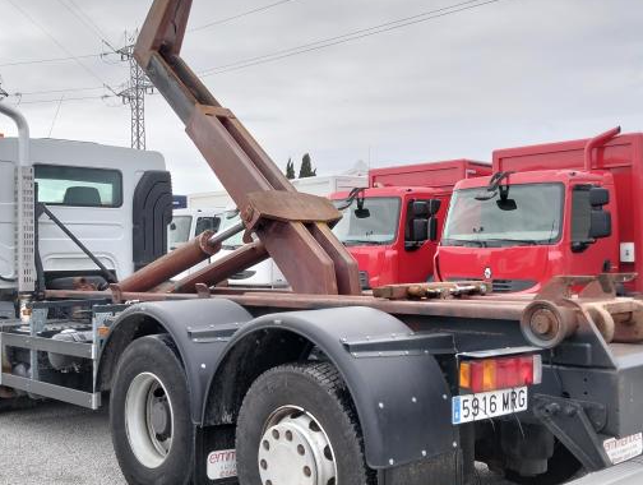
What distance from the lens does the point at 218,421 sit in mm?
4255

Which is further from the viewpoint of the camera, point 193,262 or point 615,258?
point 615,258

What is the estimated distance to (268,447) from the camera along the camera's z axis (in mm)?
3840

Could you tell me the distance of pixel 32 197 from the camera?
695 centimetres

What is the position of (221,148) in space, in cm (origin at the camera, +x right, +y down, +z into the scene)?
(-70, -65, 559)

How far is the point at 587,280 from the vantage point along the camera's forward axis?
4.09m

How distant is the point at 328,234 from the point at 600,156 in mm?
6206

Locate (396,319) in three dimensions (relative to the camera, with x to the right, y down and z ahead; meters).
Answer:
(0.35, 0.36, 3.87)

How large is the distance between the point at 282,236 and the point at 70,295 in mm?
2621

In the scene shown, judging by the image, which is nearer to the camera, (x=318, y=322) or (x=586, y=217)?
(x=318, y=322)

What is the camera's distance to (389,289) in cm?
413

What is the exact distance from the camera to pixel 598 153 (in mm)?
10311

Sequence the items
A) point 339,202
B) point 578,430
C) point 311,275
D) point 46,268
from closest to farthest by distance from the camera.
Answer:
point 578,430 → point 311,275 → point 46,268 → point 339,202

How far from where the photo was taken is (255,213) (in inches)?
201

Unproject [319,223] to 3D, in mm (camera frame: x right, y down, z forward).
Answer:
(-15, -121, 5303)

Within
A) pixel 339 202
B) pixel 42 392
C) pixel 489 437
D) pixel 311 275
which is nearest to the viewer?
pixel 489 437

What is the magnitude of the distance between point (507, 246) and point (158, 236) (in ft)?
12.7

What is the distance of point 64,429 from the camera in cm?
664

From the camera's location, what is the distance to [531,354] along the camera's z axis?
3496 mm

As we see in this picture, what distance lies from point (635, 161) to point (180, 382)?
7471 mm

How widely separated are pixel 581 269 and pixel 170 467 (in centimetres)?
606

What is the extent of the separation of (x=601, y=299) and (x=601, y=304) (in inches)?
9.5

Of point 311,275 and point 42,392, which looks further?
point 42,392
